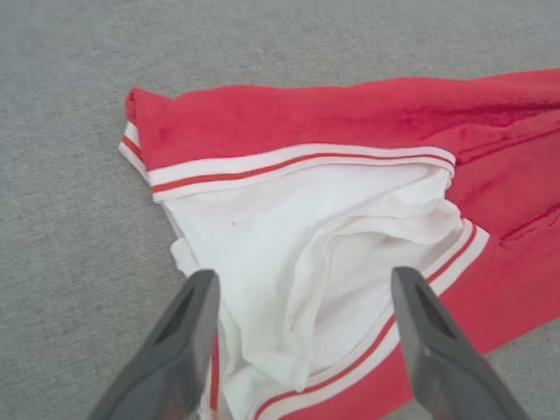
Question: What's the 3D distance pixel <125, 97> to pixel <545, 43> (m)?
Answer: The vector from pixel <125, 97> to pixel <545, 43> has a length of 0.303 m.

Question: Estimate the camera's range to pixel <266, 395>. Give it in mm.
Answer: Looking through the camera, pixel <266, 395> is about 193 mm away.

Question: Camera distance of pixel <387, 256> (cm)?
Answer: The estimated depth of pixel <387, 256> from the camera is 22.0 cm.

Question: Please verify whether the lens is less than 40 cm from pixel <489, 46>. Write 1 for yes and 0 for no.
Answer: 1

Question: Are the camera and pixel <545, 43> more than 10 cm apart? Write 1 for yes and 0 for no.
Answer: 1

